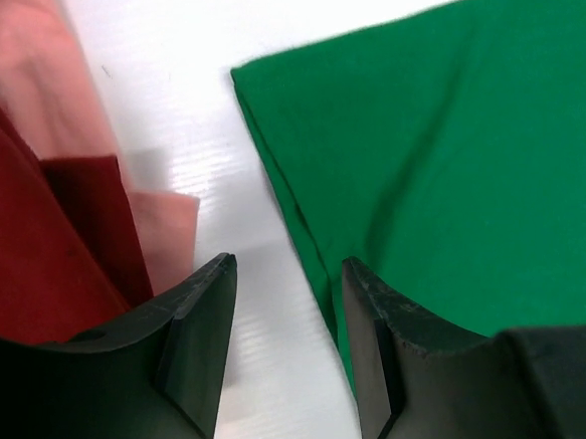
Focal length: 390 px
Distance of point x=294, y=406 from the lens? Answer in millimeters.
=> Approx. 220 mm.
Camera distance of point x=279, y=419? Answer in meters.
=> Approx. 0.220 m.
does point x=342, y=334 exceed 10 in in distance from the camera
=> Nope.
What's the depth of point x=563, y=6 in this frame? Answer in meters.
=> Approx. 0.190 m.
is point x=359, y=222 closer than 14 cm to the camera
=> Nope.
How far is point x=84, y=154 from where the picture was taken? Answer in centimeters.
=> Approx. 18.2 cm.
